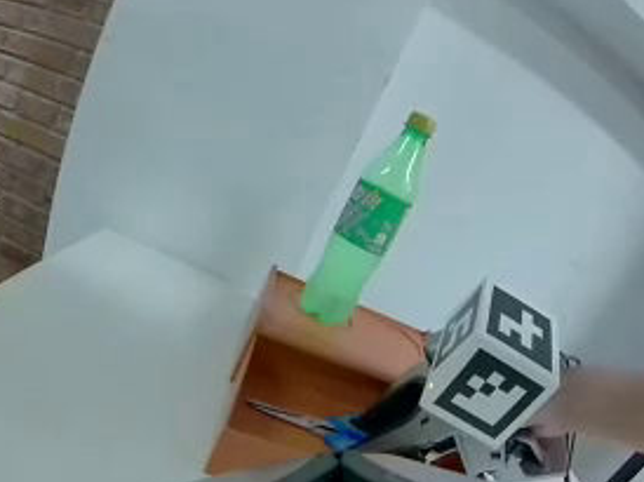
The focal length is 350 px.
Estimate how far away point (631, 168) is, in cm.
62.6
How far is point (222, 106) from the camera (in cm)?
43.5
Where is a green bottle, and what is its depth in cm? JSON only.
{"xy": [379, 203], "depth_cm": 33.3}
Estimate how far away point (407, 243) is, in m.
0.689
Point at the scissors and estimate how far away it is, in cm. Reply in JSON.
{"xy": [337, 433], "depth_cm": 32.1}
